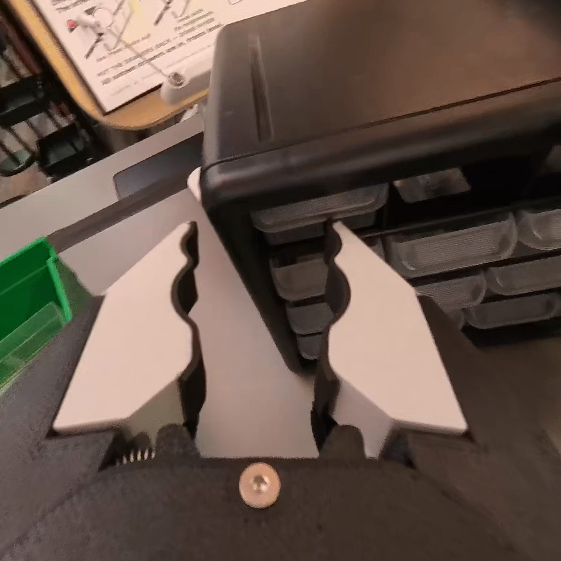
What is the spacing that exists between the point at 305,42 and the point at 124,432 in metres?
0.184

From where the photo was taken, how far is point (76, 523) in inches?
1.83

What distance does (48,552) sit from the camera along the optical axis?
0.044 m

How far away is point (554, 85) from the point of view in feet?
0.363

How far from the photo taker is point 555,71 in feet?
0.372

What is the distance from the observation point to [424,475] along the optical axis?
54 millimetres

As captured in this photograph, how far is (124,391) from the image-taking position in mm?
67

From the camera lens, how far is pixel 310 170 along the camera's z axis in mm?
117

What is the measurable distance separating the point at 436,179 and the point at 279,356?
200 millimetres

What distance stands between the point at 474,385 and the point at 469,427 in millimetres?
10

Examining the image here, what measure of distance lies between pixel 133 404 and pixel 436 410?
59 mm

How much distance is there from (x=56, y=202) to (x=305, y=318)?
49.9cm

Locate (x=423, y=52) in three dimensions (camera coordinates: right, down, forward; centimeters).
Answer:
(6.0, -9.6, 13.4)

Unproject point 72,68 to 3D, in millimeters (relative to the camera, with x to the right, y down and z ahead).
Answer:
(-169, -174, 246)

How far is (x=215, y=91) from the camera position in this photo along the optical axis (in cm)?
15.3

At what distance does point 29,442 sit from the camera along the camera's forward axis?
0.058 metres

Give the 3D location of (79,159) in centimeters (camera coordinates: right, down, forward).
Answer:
(-112.1, -67.7, 171.6)

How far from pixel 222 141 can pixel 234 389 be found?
8.82 inches
